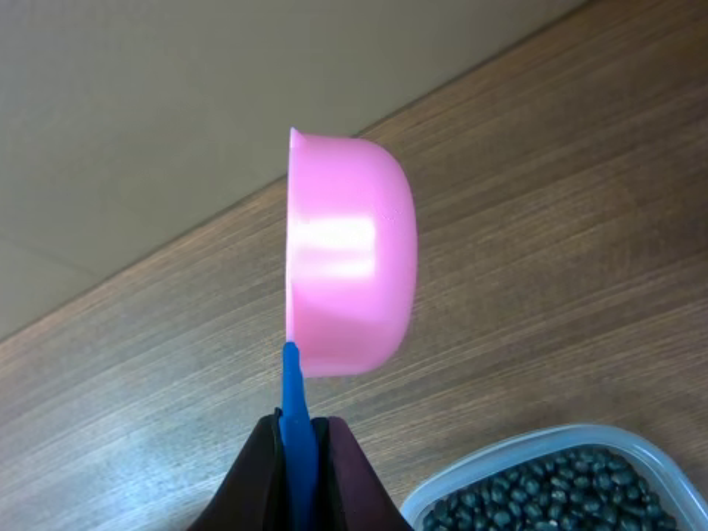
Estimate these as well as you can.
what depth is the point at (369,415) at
The point at (369,415) sits about 37.6 centimetres away.
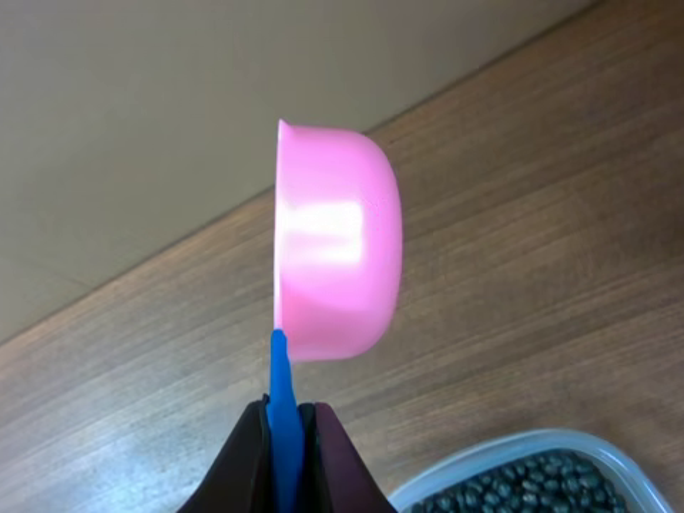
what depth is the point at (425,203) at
The point at (425,203) sits about 42.2 centimetres away.
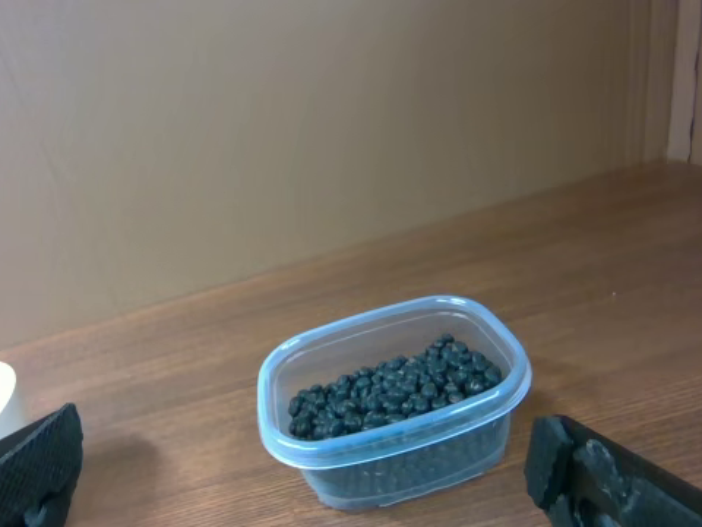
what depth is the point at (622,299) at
The point at (622,299) sits about 42.2 centimetres away.
